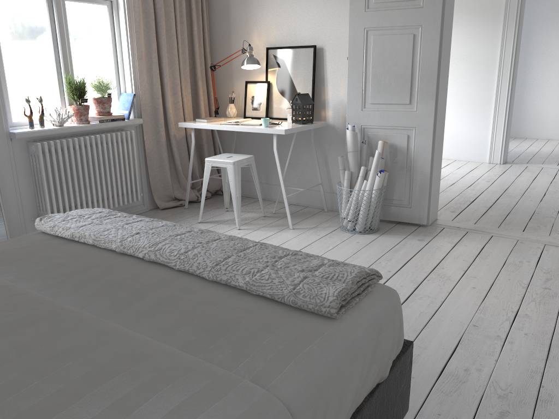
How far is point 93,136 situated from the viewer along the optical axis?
366 cm

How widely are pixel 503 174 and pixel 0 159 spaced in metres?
5.05

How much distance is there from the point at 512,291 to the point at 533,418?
108 cm

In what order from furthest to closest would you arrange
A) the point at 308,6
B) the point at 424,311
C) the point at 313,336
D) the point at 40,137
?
the point at 308,6, the point at 40,137, the point at 424,311, the point at 313,336

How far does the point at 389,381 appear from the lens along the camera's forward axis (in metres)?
1.46

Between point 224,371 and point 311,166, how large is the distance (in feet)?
10.9

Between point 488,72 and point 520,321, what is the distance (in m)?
4.58

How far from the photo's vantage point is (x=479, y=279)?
2842 millimetres

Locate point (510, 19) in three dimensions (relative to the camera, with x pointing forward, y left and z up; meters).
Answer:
(5.80, -2.76, 2.25)

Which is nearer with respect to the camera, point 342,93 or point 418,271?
point 418,271

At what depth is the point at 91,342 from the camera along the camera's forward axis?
1102 millimetres

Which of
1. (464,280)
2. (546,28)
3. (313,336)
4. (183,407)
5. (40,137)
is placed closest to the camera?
(183,407)

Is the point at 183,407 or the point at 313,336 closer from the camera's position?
the point at 183,407

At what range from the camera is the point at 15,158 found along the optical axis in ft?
10.9

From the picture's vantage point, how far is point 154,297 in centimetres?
142

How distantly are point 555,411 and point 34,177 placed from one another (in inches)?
132

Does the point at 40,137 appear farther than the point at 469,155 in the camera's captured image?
No

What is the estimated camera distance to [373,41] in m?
3.59

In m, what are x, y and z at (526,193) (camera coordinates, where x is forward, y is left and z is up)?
(4.77, -2.43, 0.14)

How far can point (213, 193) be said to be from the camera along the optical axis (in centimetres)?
484

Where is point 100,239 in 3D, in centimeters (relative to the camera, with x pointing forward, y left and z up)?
(181, 67, -12)

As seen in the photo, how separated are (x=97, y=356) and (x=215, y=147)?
3.79 meters

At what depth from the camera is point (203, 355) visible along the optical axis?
115 centimetres
